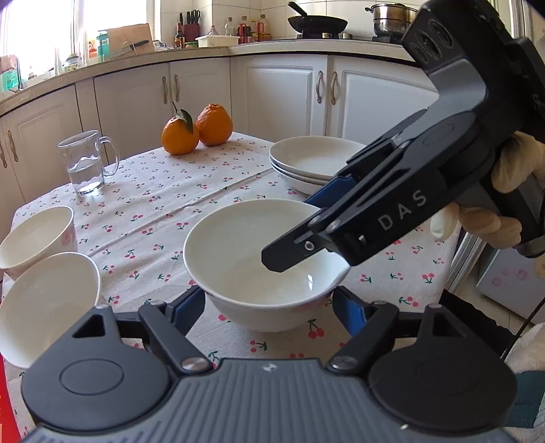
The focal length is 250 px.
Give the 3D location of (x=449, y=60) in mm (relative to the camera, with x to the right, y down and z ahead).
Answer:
(98, -92, 88)

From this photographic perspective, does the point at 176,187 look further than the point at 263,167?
No

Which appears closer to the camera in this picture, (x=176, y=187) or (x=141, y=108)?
(x=176, y=187)

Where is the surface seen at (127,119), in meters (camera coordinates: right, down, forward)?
(-0.657, -0.503, 0.960)

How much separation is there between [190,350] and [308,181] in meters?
0.26

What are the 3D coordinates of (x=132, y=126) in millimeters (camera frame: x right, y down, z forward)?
(-644, -478, 994)

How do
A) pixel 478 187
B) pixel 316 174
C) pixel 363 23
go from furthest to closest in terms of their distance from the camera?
pixel 363 23, pixel 316 174, pixel 478 187

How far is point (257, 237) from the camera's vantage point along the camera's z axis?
196 mm

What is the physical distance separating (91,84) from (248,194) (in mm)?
1004

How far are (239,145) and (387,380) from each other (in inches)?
20.96

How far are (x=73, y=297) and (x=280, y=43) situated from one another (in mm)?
1158

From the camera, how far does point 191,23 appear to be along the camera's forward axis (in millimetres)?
1224

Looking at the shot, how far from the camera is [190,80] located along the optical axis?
3.593 ft

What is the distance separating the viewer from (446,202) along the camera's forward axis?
0.08m

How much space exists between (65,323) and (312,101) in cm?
111.2

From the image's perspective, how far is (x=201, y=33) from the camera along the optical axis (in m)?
1.28

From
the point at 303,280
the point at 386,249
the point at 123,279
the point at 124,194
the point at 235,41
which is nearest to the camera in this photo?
the point at 303,280

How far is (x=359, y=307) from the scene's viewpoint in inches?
4.25

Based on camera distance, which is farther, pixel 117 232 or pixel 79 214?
pixel 79 214

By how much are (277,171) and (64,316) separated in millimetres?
295

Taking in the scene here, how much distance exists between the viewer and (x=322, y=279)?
0.533ft

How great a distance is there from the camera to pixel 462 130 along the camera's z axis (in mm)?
69

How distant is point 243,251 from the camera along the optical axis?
7.52 inches
